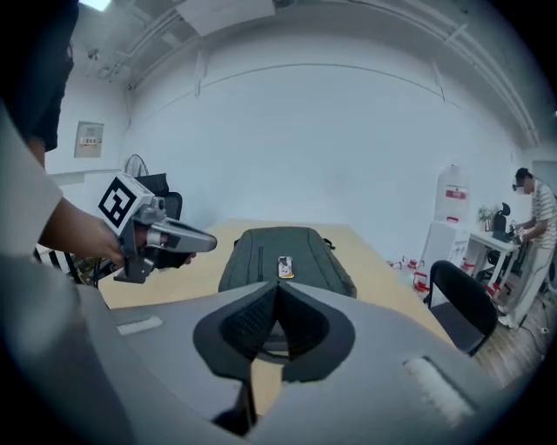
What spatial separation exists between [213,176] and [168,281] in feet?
3.143

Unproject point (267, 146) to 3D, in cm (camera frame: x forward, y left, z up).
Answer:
(89.8, 8.2, 54.6)

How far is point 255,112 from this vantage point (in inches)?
33.17

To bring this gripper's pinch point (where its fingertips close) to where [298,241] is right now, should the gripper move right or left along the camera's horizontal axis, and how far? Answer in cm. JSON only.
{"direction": "right", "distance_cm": 8.0}

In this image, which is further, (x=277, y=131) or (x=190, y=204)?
(x=190, y=204)

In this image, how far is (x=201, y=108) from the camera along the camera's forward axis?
2.965 ft

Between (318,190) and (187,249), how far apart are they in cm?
88.8

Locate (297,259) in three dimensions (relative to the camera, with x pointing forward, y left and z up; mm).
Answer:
(389, -57, -121)

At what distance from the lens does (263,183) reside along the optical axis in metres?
0.978

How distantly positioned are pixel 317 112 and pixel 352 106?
277 millimetres

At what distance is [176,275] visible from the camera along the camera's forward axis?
13.42 inches

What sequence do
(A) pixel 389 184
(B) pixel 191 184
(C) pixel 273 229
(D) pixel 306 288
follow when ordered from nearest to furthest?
(D) pixel 306 288 → (C) pixel 273 229 → (A) pixel 389 184 → (B) pixel 191 184

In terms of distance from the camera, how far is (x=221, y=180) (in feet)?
3.415

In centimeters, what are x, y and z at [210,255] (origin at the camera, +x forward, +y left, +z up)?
(48.0, 27.3, -14.4)

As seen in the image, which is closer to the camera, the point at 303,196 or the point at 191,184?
the point at 303,196

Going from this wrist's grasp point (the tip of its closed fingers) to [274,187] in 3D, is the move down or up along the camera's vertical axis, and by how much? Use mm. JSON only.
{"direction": "up", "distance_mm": 299}

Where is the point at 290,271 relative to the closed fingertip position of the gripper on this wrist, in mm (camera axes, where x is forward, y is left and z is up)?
(238, -39, -89)

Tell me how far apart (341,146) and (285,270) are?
0.901 metres

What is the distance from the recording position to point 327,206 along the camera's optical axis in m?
0.922

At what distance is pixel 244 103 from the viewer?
83.6cm

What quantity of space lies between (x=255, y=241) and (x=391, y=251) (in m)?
1.112

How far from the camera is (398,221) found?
815mm

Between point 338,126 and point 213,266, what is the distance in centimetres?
110.6

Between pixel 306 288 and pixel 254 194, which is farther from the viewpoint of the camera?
pixel 254 194

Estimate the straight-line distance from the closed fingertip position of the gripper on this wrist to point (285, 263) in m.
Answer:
0.275

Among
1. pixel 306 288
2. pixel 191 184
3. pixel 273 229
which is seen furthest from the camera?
pixel 191 184

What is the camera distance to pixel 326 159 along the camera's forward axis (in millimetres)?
843
